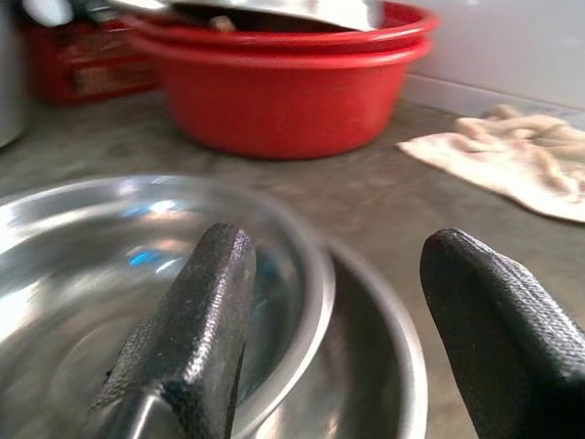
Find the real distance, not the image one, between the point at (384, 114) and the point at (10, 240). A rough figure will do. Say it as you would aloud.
Thirty centimetres.
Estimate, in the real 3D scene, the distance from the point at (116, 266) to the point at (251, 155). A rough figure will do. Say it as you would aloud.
Nineteen centimetres.
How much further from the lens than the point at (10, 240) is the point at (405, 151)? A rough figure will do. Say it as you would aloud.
Twenty-one centimetres.
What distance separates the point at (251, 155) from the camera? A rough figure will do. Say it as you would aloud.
Thirty-six centimetres.
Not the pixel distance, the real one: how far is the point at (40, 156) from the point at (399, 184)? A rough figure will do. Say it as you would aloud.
Thirty centimetres.
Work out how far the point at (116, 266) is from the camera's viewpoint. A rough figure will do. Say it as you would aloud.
Twenty centimetres.
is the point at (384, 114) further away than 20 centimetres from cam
Yes.
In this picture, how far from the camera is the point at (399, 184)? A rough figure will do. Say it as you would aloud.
Thirty-three centimetres.
